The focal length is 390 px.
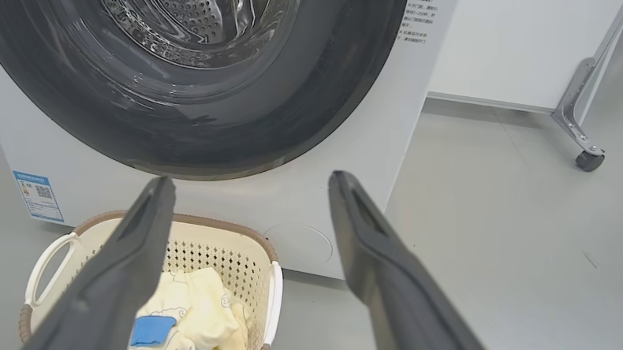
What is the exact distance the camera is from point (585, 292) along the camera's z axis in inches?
29.89

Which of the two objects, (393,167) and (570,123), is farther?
(570,123)

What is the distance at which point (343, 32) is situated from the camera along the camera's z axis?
0.366 m

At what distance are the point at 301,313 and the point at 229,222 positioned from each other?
18.6cm

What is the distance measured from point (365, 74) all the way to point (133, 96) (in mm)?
277

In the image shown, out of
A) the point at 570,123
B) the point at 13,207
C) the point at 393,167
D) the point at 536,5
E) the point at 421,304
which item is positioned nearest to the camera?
the point at 421,304

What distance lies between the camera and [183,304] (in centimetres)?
48.3

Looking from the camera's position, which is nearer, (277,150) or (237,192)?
(277,150)

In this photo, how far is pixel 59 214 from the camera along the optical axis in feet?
2.010

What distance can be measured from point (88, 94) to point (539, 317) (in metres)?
0.751

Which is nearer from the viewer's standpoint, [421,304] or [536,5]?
[421,304]

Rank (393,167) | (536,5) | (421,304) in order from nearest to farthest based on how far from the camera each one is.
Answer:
(421,304) → (393,167) → (536,5)

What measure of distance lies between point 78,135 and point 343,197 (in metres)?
0.476

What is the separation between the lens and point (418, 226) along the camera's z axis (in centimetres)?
81.5

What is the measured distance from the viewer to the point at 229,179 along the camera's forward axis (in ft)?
1.739

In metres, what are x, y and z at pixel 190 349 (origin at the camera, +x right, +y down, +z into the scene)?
(-0.135, 0.194, 0.439)

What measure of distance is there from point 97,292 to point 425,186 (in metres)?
0.894

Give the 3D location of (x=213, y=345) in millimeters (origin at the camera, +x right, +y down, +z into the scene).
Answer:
(-115, 198, 464)

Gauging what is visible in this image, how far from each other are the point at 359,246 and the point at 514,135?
1192mm

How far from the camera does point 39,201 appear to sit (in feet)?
1.968

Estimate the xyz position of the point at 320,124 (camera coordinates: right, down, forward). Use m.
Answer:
(0.008, -0.052, 0.416)

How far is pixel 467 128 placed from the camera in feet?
3.766

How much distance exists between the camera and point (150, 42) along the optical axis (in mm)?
456
